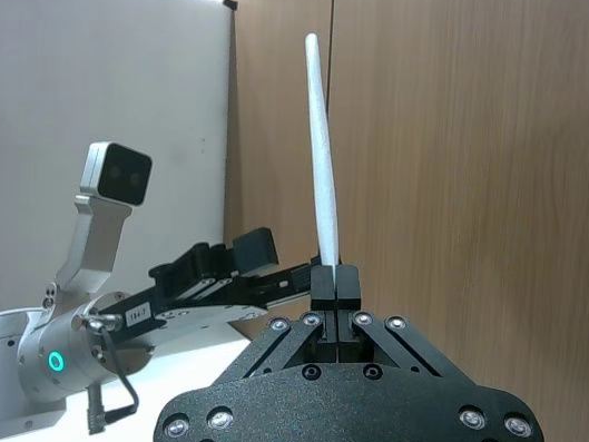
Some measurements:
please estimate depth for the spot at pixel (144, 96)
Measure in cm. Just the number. 80.0
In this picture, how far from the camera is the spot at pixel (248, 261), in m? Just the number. 0.214
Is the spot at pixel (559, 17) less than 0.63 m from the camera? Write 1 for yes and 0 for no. 1
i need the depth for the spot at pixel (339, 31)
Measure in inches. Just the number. 22.9
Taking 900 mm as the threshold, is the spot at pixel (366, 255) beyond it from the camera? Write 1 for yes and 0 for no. 0
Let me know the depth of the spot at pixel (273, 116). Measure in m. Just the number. 0.740
